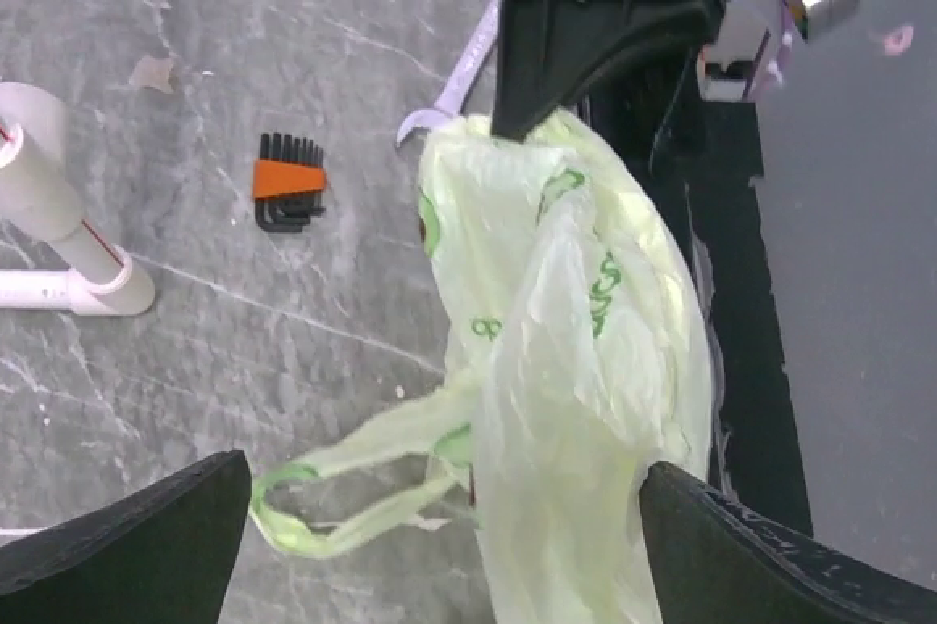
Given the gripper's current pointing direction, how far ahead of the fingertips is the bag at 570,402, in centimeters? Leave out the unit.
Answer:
6.0
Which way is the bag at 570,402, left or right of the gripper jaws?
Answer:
right
